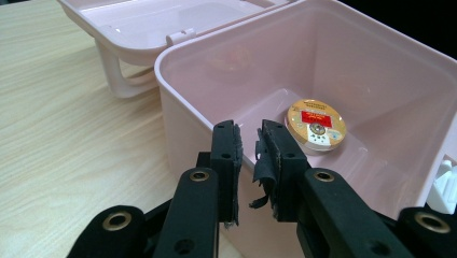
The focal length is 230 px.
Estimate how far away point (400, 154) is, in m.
0.256
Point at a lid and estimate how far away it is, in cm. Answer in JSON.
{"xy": [138, 24], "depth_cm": 24.2}
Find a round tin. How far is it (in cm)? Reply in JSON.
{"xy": [315, 123], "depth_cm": 26.8}
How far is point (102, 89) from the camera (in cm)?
28.7
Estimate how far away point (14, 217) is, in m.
0.190
